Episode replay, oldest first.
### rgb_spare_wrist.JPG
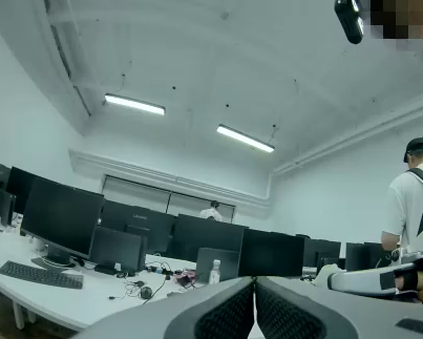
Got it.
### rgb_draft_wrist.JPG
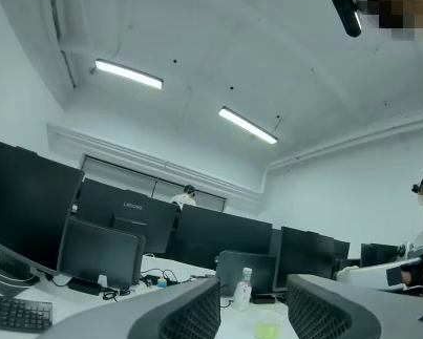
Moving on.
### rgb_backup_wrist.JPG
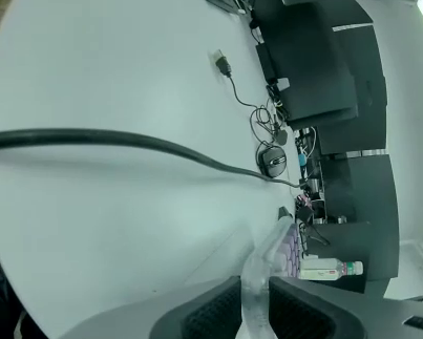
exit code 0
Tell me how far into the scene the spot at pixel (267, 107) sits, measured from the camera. Approximately 0.36 meters
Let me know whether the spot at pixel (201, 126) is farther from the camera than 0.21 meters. No
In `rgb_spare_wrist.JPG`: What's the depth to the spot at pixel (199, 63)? Approximately 2.44 meters
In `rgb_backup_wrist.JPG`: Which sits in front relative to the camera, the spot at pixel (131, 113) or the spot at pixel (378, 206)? The spot at pixel (131, 113)
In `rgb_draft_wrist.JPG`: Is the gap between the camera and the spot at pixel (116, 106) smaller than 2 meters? No
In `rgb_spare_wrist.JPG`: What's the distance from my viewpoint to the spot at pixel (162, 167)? Approximately 3.78 meters
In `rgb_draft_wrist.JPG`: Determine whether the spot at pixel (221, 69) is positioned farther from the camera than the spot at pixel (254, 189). No
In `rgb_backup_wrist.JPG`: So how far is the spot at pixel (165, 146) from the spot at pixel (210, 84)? Approximately 0.13 meters
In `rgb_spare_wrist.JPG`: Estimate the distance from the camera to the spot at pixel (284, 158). Approximately 3.93 meters
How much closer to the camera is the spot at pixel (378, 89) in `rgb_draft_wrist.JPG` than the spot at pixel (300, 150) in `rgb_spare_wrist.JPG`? 2.04 meters
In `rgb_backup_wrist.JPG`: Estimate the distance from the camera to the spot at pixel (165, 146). Approximately 0.08 meters
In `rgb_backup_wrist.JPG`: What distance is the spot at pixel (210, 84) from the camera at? Approximately 0.18 meters
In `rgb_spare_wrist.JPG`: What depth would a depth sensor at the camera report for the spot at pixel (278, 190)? Approximately 3.90 meters
